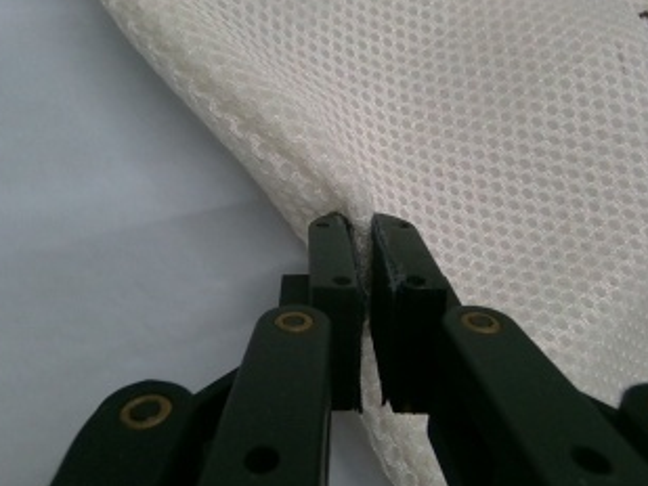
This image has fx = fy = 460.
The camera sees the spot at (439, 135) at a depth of 0.170 meters.
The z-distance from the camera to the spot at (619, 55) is 0.184 meters.
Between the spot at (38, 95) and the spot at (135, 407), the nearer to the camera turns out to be the spot at (135, 407).
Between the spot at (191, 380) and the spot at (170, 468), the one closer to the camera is the spot at (170, 468).
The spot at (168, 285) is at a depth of 0.132 meters.
